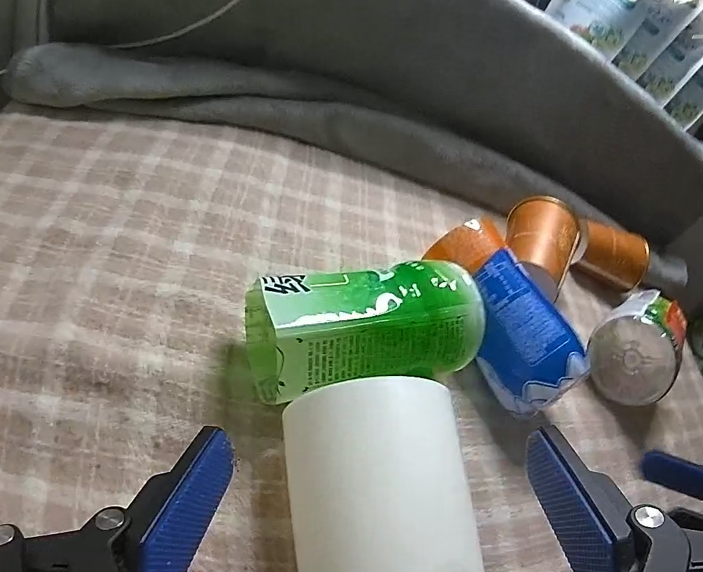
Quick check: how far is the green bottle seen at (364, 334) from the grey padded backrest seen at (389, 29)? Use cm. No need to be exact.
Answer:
28 centimetres
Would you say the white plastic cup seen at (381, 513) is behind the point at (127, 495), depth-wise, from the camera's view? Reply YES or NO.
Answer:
NO
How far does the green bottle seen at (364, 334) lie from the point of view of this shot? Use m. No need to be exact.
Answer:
0.19 metres
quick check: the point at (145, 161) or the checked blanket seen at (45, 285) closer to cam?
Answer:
the checked blanket seen at (45, 285)
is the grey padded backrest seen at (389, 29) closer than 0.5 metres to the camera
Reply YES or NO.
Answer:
YES
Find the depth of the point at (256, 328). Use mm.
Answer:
197 millimetres
